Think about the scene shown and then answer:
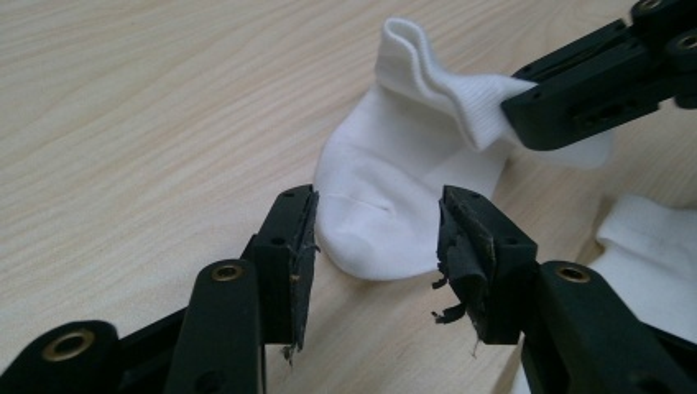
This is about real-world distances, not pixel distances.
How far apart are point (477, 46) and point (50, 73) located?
243mm

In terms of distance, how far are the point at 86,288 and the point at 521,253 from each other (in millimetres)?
142

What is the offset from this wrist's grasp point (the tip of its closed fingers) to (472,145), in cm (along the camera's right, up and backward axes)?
(3.3, 2.5, -1.2)

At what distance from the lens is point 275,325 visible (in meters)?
0.076

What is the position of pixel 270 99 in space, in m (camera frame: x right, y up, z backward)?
(-0.040, 0.051, -0.185)

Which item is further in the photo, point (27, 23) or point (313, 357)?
point (27, 23)

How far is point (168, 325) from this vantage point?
0.067m

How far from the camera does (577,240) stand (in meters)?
0.166

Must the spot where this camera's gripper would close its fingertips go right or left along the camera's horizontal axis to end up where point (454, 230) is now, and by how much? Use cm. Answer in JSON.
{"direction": "right", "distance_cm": 1.7}

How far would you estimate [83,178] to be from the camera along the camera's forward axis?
148 mm

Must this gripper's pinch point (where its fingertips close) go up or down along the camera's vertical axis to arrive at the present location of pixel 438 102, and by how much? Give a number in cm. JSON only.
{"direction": "up", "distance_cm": 4.0}

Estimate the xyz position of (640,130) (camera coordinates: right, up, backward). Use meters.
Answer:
(0.177, 0.040, -0.212)

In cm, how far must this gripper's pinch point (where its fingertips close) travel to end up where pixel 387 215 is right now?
4.0

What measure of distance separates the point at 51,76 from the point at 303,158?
13.1cm

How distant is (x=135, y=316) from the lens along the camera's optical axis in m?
0.125

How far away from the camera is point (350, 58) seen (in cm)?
21.1

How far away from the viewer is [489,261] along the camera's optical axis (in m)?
0.075

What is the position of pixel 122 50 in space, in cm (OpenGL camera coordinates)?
(-12.0, 7.8, -18.9)

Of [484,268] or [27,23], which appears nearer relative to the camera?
[484,268]

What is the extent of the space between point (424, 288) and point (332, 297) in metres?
0.037

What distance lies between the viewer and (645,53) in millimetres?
95

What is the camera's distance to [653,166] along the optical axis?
198 mm

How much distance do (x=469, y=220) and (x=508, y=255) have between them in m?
0.015

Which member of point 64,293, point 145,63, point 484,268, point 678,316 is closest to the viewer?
point 484,268

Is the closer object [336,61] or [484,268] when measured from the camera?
[484,268]

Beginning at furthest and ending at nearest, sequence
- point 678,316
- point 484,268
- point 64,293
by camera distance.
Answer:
point 678,316
point 64,293
point 484,268

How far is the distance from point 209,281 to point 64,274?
99mm
